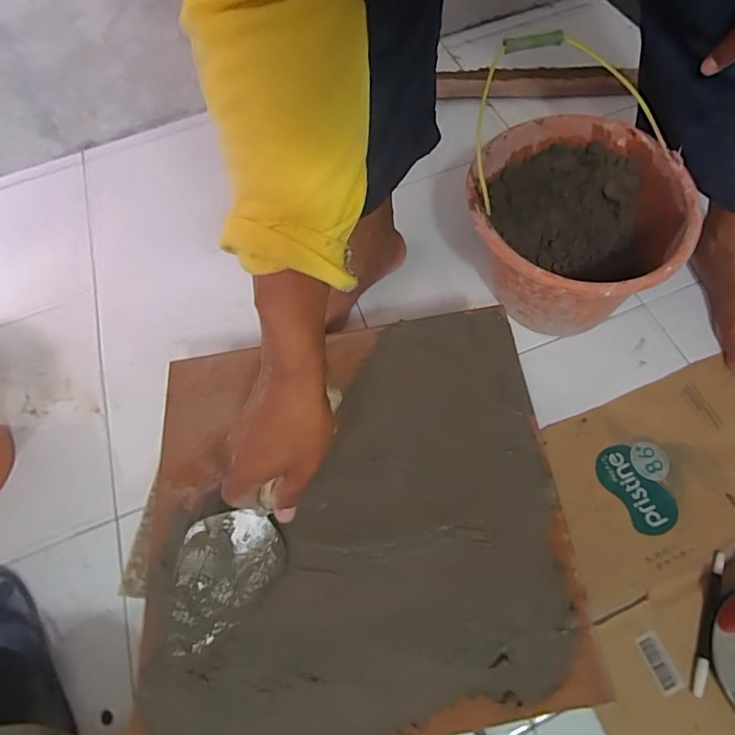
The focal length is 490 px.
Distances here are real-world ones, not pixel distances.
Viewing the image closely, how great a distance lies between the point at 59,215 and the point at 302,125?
0.914 meters

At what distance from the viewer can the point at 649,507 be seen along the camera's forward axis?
0.569m

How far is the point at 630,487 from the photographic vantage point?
0.585m

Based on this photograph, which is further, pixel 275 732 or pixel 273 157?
pixel 275 732

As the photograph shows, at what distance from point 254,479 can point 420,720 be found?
23.9cm

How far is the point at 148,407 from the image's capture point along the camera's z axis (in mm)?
787

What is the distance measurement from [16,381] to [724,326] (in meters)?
1.072

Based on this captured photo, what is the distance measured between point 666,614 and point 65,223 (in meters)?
1.158

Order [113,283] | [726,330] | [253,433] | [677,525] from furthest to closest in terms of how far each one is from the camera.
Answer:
[113,283]
[726,330]
[677,525]
[253,433]

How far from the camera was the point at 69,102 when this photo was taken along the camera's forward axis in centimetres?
102.6

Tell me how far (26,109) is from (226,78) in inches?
38.74

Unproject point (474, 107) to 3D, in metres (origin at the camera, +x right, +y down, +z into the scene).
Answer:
(0.215, -0.515, 0.943)

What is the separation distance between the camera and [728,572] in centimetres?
51.2

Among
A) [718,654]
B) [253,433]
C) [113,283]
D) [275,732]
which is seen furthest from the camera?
[113,283]

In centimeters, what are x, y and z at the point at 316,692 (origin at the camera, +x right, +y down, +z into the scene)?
(-4.0, 27.4, 42.7)

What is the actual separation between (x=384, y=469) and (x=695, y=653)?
15.56 inches

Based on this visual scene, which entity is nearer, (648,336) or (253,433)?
(253,433)

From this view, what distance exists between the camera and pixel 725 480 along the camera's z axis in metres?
0.569

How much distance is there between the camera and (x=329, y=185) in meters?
0.321

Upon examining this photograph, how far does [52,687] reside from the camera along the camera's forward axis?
24.42 inches

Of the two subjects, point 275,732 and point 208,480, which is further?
point 208,480

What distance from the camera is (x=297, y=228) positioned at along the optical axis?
31.6 cm

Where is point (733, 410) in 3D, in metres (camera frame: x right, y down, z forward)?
(0.492, 0.058, 0.604)
